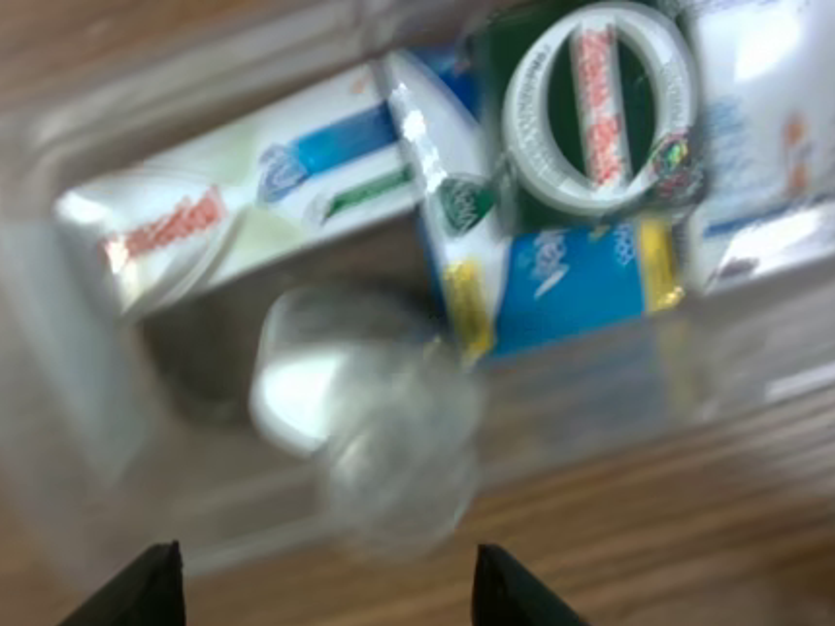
how wide is the toothpaste box at <294, 175>, more than 2 cm? Reply YES or NO. YES
How far does the toothpaste box at <294, 175> extend at its longest? close to 11.3 cm
what is distance of the toothpaste box at <294, 175> to the camera Somewhere near 21.7 cm.
